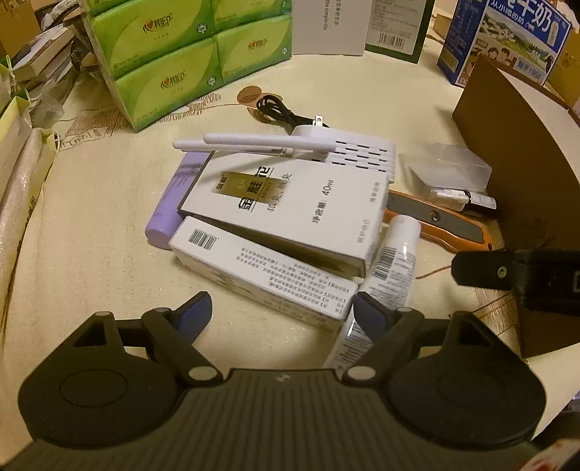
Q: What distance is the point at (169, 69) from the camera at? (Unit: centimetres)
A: I'd estimate 25.5 centimetres.
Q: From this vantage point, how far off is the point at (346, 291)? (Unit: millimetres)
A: It's roughly 159 millimetres from the lens.
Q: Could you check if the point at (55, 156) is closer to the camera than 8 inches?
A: nope
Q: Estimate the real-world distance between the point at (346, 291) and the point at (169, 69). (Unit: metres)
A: That's roughly 0.298 metres.
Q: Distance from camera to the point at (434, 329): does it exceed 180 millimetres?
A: nope
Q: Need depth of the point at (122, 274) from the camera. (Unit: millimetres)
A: Around 200 millimetres.
